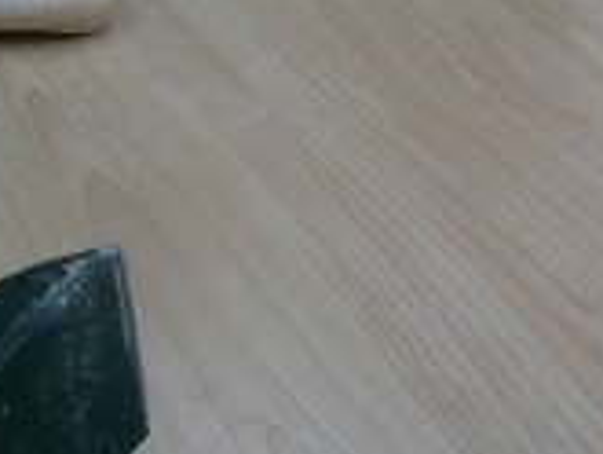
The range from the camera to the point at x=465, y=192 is 33.7 cm.
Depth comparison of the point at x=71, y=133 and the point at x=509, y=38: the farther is the point at x=509, y=38.
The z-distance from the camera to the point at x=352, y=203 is 32.6 cm.
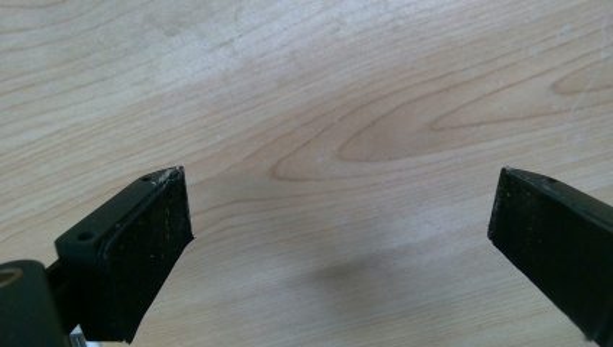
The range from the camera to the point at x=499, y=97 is 12.5 cm.
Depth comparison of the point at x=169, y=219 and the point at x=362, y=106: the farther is the point at x=362, y=106.
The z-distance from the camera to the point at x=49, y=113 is 12.6 cm.
